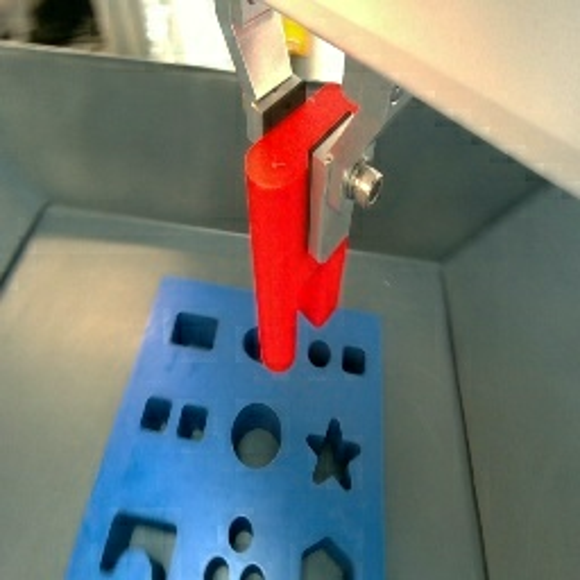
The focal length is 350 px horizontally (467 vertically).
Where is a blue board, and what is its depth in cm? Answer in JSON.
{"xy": [216, 463], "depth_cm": 28.9}
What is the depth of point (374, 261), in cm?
45.6
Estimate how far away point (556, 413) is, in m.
0.30
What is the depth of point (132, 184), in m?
0.45
